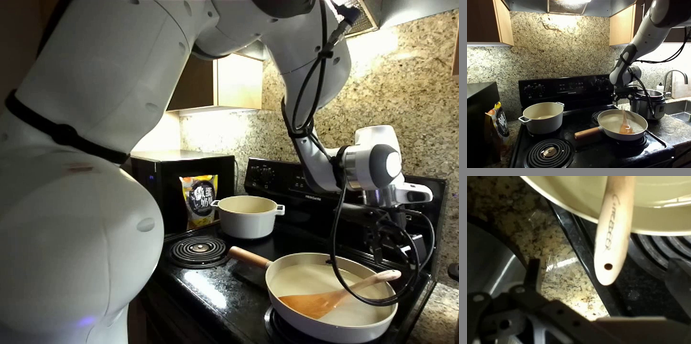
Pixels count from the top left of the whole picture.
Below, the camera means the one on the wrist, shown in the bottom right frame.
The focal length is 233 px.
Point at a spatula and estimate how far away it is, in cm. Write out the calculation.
Position in the image: (614, 225)
Endpoints: (602, 205), (633, 209)
Apparent size = √((633 - 602)² + (209 - 205)²) = 31 px
Real size ≈ 2.0 cm
Depth = focal length × real size / apparent size = 233 × 2.0 / 31 = 15.0 cm
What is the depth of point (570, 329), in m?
0.082
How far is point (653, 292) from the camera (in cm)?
28.2
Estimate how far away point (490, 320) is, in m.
0.107
